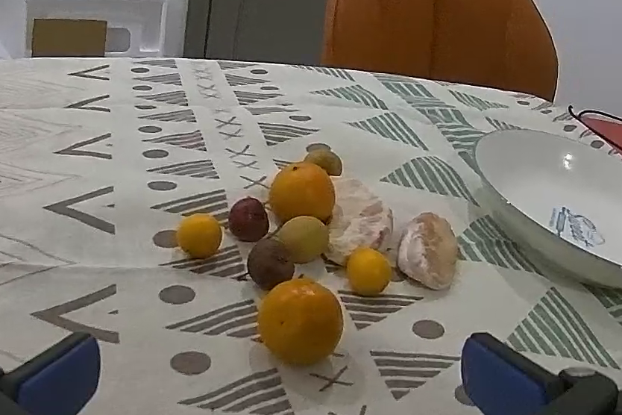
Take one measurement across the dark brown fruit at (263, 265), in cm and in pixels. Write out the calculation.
Actual span ≈ 2.4 cm
Endpoints: (248, 273), (288, 253)
Span in pixels = √((288 - 248)² + (273 - 253)²) = 45 px
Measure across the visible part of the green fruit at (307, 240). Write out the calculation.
Actual span ≈ 2.6 cm
Endpoints: (291, 218), (318, 256)
Span in pixels = √((318 - 291)² + (256 - 218)²) = 47 px
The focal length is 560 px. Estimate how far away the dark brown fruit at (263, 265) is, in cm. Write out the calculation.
Depth = focal length · actual span / span in pixels = 560 · 2.4 / 45 = 29.9 cm
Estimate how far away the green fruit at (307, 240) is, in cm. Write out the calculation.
Depth = focal length · actual span / span in pixels = 560 · 2.6 / 47 = 31.0 cm
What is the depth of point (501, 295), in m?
0.317
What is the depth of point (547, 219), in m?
0.398
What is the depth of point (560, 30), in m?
1.290
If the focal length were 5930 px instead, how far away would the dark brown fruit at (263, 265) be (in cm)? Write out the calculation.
Depth = focal length · actual span / span in pixels = 5930 · 2.4 / 45 = 316.3 cm
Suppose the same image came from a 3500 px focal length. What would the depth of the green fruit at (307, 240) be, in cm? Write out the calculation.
Depth = focal length · actual span / span in pixels = 3500 · 2.6 / 47 = 193.6 cm
